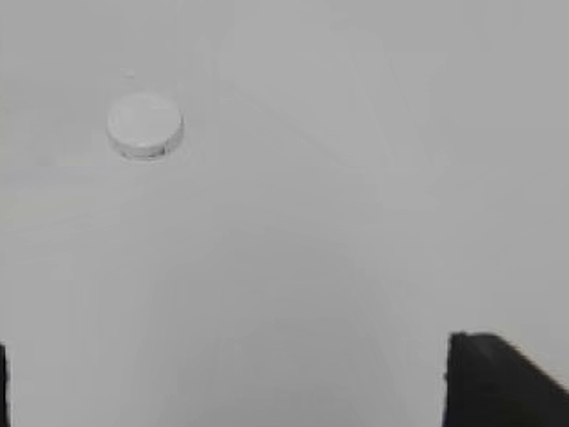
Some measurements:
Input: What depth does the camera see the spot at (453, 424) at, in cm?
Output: 11.7 centimeters
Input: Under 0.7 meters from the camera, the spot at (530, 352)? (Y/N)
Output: Y
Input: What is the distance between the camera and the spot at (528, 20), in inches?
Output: 20.8 inches
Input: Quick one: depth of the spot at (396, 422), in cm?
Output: 37.5 centimeters
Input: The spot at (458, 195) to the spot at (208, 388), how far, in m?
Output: 0.164 meters
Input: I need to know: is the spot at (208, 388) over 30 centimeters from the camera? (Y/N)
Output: Y
